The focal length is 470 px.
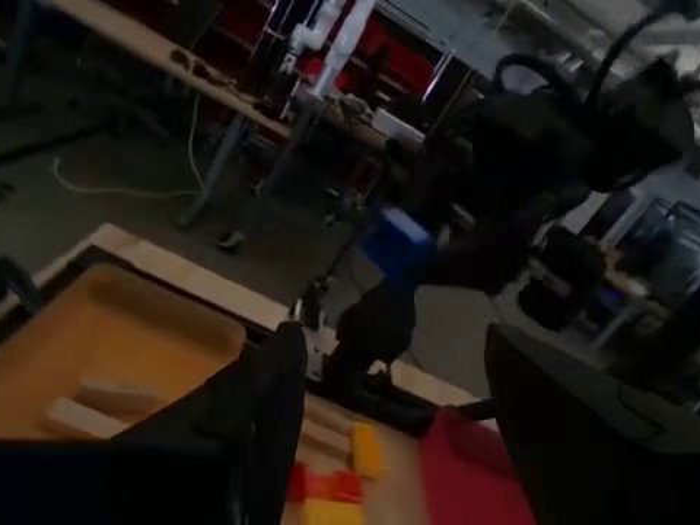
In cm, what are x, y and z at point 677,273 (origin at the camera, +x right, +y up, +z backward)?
(328.0, -11.0, -462.6)

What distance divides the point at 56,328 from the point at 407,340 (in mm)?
401

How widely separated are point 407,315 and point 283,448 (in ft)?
1.727

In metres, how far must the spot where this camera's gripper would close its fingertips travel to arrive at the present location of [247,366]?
0.041

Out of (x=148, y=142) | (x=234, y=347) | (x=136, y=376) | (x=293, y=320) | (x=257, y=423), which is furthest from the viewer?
(x=148, y=142)

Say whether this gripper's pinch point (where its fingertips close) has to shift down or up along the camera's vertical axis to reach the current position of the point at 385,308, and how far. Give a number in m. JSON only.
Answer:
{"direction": "down", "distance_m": 0.037}

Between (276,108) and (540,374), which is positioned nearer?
(540,374)

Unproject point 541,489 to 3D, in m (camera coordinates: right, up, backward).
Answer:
(0.034, -0.040, -0.082)

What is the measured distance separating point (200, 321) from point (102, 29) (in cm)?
242.2

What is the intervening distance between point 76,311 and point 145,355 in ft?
0.297

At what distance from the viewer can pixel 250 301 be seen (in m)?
0.755

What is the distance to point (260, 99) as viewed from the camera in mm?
2670

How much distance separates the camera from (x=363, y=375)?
2.199ft

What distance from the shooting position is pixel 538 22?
465.7 centimetres

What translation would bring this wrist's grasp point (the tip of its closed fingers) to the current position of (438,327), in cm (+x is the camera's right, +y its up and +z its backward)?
(61.6, -44.2, -323.8)

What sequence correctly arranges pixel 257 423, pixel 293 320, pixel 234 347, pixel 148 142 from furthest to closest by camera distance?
pixel 148 142 > pixel 293 320 > pixel 234 347 > pixel 257 423

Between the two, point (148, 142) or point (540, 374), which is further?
point (148, 142)

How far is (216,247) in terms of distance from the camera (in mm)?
2626

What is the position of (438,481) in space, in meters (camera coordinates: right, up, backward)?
(0.111, -0.276, -0.587)

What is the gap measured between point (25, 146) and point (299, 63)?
1501 mm

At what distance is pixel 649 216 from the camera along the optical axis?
182.88 inches

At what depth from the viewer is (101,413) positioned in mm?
435

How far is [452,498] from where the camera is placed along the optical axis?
0.606m

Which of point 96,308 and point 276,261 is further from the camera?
point 276,261

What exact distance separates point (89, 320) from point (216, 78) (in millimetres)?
2438

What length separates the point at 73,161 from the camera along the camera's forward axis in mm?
2598

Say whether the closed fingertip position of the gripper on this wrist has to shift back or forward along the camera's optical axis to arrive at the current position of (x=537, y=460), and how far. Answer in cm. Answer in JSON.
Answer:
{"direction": "back", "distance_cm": 2.6}
